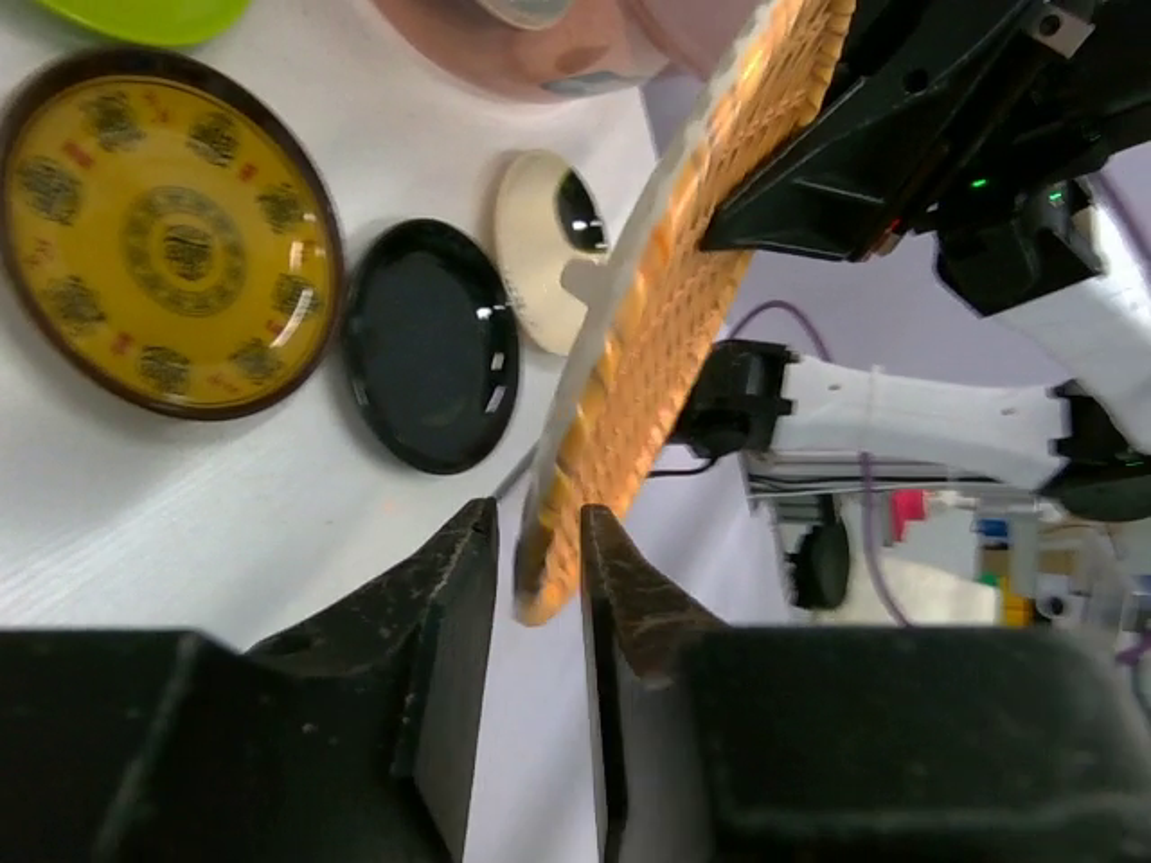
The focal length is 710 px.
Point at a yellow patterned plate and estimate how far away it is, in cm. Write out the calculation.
Pixel: (169, 241)
Edge pixels: (171, 54), (171, 414)
Span in the image = 414 - 54 = 360 px
Physical span ≈ 14.9 cm
Distance from the camera = focal length × physical span / span in the image = 710 × 14.9 / 360 = 29.4 cm
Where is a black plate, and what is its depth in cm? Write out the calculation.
Pixel: (428, 328)
Edge pixels: (431, 220), (431, 471)
Span in the image = 471 - 220 = 251 px
Physical span ≈ 14.7 cm
Distance from the camera = focal length × physical span / span in the image = 710 × 14.7 / 251 = 41.6 cm
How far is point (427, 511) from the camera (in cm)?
42.6
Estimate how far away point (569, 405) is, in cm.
16.0
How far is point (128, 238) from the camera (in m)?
0.282
